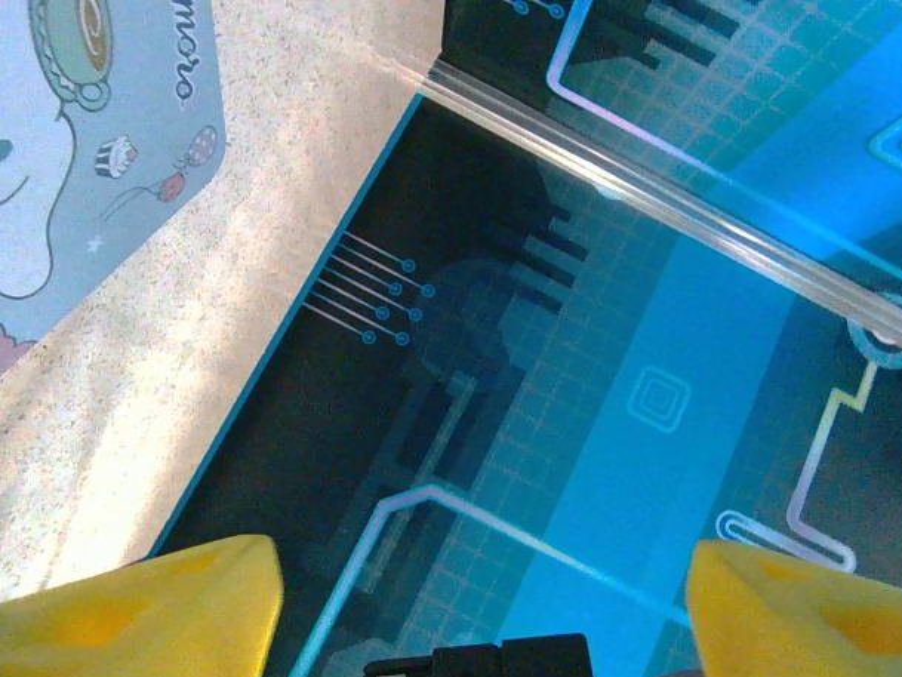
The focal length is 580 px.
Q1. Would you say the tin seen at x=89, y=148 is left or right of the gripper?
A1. Left.

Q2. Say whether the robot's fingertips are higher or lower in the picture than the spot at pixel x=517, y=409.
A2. Lower.

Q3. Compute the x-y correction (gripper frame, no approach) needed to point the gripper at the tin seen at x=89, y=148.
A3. Left 0.11 meters, up 0.05 meters.

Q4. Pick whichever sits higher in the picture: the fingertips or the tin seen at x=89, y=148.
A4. The tin seen at x=89, y=148.

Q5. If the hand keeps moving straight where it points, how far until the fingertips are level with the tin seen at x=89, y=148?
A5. 0.10 meters.

